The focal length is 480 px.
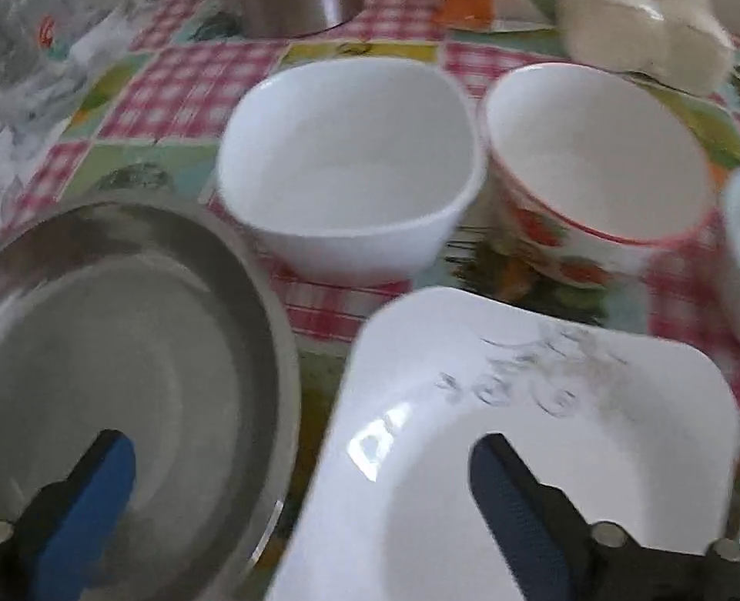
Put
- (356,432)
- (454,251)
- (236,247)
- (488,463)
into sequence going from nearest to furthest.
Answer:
(488,463), (356,432), (236,247), (454,251)

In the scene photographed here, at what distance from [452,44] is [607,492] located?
1.014ft

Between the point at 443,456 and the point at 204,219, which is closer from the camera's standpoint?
the point at 443,456

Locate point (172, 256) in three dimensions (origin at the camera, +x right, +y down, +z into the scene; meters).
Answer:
(-0.101, -0.023, 0.227)

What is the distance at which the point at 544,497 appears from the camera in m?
0.084

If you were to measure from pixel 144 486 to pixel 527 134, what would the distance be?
25.2 cm

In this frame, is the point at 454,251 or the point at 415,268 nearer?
the point at 415,268

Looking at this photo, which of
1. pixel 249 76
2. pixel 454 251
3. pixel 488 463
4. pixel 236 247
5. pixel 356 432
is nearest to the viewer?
pixel 488 463

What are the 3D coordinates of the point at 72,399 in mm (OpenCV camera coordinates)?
(-150, 51, 202)

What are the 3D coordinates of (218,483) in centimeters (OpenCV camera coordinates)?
(-6.2, 7.7, 18.0)

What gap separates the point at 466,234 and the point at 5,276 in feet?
0.868

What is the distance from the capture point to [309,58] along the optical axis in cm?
31.9

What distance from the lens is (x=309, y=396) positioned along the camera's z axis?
201 millimetres

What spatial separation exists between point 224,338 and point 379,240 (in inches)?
3.61

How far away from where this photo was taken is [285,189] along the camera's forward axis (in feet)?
0.814

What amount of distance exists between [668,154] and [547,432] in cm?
14.6

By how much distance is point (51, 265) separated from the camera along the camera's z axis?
0.753 ft

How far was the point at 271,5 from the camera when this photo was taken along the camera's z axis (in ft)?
1.034

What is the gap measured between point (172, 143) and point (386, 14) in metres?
0.212

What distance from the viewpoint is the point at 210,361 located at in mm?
208

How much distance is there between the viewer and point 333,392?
0.661 ft

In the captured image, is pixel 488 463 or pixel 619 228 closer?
pixel 488 463

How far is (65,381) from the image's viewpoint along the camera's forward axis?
20.7cm
